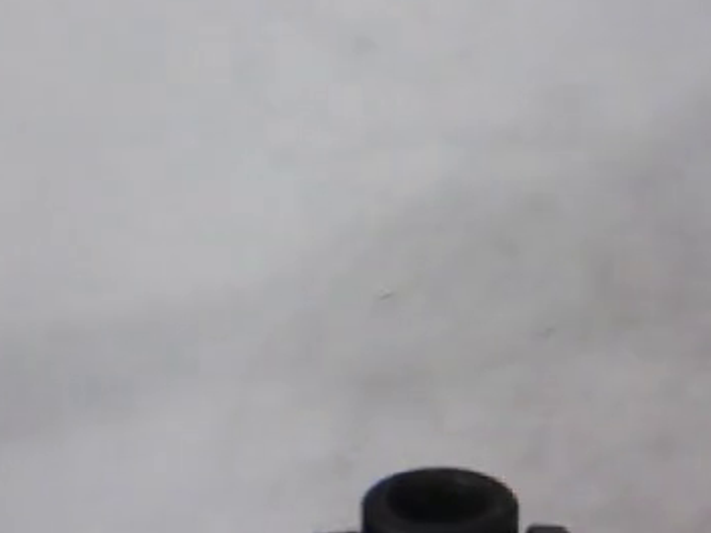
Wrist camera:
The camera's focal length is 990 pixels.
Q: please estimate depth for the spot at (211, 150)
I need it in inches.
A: About 18.1 in.
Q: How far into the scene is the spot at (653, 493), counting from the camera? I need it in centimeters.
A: About 28.9 cm.
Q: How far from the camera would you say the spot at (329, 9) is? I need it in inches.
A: About 17.9 in.
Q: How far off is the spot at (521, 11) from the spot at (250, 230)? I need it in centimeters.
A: About 14.4 cm.
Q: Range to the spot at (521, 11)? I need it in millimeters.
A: About 393 mm.
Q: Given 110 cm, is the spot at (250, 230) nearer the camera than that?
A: Yes.
